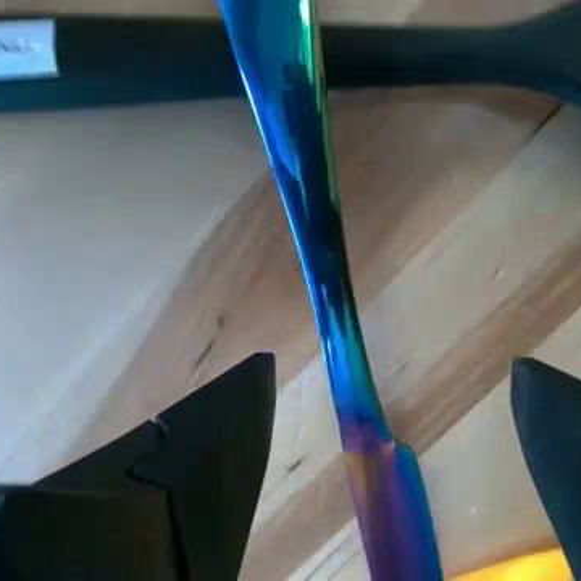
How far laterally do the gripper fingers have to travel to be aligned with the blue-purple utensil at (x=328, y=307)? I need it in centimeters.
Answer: left by 1.4 centimeters
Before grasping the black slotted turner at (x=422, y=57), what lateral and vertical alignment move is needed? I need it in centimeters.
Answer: right by 0.6 centimeters and up by 6.5 centimeters
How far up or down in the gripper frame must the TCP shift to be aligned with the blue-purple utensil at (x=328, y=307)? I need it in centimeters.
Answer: up by 0.9 centimeters
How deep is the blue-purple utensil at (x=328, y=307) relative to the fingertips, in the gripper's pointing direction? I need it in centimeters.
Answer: 2.1 centimeters
